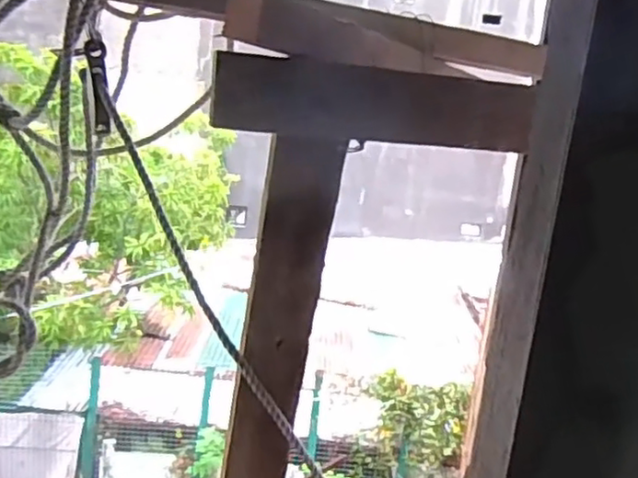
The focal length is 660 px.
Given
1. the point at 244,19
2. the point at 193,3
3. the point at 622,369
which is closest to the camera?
the point at 622,369

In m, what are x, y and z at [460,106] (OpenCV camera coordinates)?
(0.159, -0.149, 0.736)

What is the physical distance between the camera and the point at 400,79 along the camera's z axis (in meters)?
0.724

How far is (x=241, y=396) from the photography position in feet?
2.577

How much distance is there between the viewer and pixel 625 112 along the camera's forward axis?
48.8cm

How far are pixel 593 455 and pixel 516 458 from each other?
0.073 metres

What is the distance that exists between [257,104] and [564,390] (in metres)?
0.419

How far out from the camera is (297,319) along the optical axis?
0.781 meters

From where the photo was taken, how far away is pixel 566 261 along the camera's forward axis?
0.515 meters

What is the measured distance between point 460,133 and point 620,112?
0.262 metres

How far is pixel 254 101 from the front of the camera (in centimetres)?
70.8

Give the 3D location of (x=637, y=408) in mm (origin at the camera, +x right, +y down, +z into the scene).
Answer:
(267, 143, 550)

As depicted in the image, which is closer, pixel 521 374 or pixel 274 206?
pixel 521 374

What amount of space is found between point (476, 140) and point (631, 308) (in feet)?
0.917

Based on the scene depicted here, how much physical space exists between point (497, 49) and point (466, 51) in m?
0.043

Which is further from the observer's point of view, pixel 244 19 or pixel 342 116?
pixel 342 116

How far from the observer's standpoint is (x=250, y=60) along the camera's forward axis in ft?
2.269

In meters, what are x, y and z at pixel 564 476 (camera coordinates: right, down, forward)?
(0.208, 0.201, 0.554)

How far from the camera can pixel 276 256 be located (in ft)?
2.473

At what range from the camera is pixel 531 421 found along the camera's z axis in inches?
21.07

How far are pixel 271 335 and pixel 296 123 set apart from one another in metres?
0.249

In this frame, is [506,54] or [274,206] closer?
[274,206]

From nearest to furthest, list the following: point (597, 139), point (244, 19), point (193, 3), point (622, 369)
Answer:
1. point (597, 139)
2. point (622, 369)
3. point (244, 19)
4. point (193, 3)
